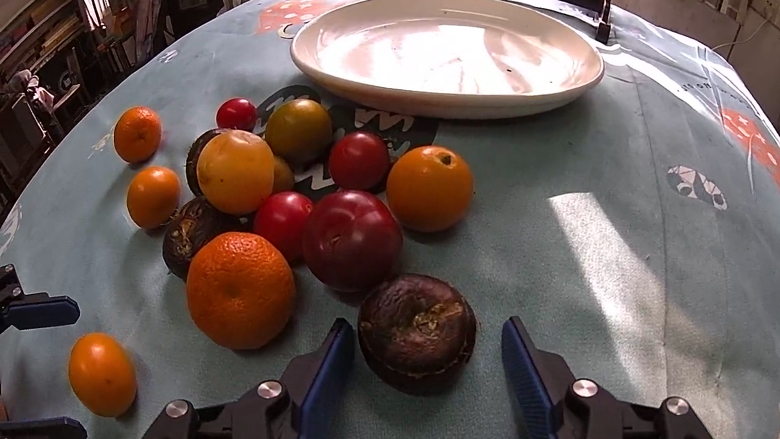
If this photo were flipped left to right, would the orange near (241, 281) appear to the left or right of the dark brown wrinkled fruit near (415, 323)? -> right
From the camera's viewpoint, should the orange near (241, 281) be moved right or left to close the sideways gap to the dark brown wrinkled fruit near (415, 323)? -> right
